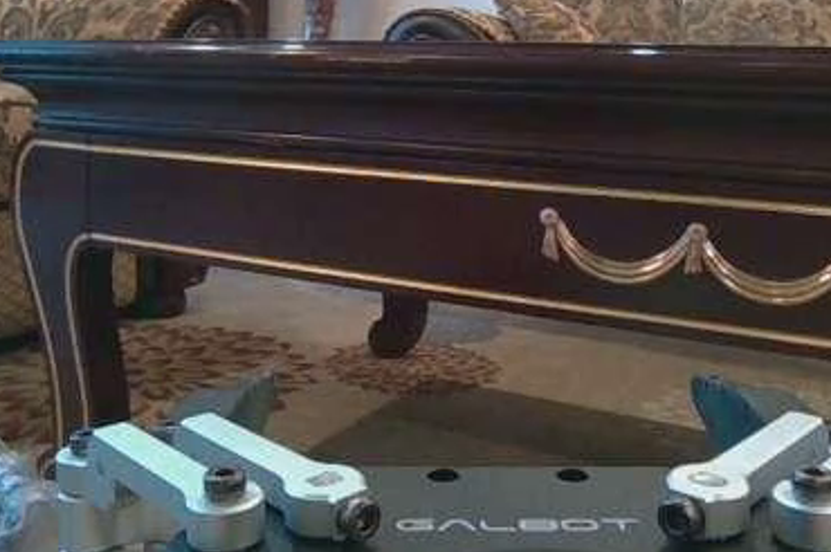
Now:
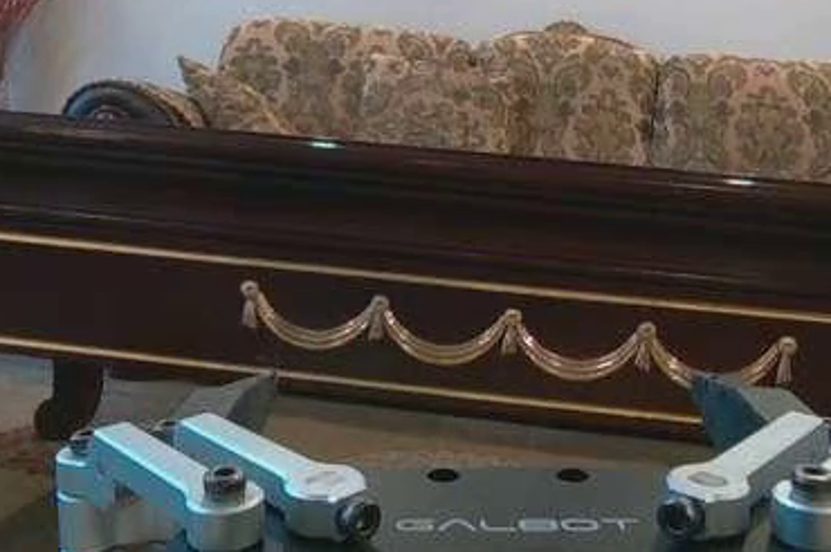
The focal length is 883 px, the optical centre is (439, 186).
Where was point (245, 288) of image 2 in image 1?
[545, 216]
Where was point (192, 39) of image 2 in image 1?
out of view
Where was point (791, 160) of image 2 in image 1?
out of view
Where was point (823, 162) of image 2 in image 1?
out of view
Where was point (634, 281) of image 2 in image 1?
out of view
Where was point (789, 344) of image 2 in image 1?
out of view
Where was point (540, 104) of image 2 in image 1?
out of view
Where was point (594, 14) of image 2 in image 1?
out of view
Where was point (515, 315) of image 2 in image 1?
out of view
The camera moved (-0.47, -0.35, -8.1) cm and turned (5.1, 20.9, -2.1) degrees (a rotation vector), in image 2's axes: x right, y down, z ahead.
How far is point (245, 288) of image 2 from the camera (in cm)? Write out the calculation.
Same point in image 1: (545, 216)
Lens distortion: small
With the camera's turn undone = (545, 216) rotated by (-5.1, -20.9, 2.1) degrees = (215, 296)
Disparity in x = 215 - 245 = -30 px
Pixels from centre = 215 - 439 = -224 px
Depth = (focal length * move right - pixels from centre * move ahead) / disparity = (883 * (-0.47) - (-224) * (-8.1)) / (-30) = (-415.01 - 1814.4) / (-30) = -2229.41 / (-30) = 74.3 cm
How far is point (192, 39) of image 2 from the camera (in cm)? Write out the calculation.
Same point in image 1: out of view, so can't triangulate
Depth ≈ 294.9 cm
